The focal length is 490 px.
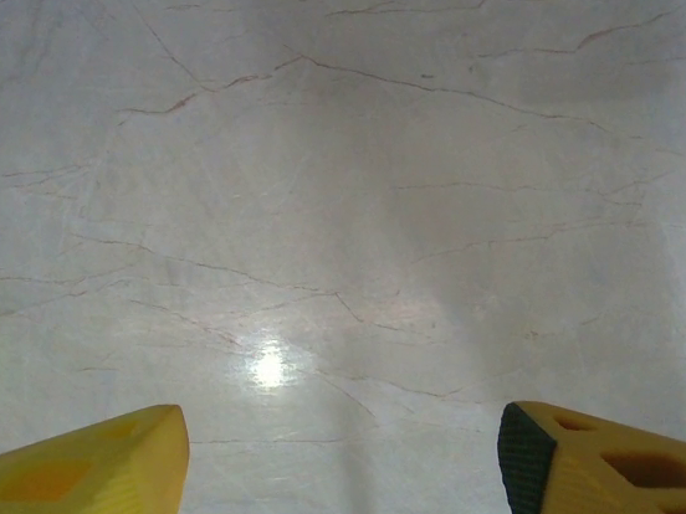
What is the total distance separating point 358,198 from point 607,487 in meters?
0.128

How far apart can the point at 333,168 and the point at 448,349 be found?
0.277 feet

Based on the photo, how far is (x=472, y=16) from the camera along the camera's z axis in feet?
0.509

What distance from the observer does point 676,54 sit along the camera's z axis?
156mm

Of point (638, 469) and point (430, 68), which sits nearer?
point (638, 469)

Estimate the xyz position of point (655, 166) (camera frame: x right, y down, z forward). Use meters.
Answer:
(0.108, -0.031, 0.168)

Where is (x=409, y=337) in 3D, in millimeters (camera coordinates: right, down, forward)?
(26, 31, 194)

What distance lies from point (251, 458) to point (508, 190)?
157 millimetres

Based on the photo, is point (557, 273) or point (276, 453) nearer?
point (557, 273)

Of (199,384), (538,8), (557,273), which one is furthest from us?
(199,384)

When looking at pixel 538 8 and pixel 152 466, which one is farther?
pixel 538 8

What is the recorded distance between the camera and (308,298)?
0.190m

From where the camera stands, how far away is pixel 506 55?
15.9 centimetres

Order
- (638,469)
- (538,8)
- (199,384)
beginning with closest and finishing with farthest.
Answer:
1. (638,469)
2. (538,8)
3. (199,384)

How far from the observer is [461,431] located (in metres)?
0.207

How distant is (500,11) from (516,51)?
0.014 meters

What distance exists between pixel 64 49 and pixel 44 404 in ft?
0.490

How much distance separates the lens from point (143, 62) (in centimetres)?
16.4

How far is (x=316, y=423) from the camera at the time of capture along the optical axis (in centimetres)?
20.9

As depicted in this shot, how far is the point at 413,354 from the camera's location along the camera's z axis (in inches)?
7.72

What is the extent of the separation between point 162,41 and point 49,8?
0.130 ft

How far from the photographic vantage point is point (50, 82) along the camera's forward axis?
0.551 ft

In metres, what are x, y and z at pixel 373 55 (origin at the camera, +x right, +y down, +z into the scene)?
(0.010, -0.067, 0.161)
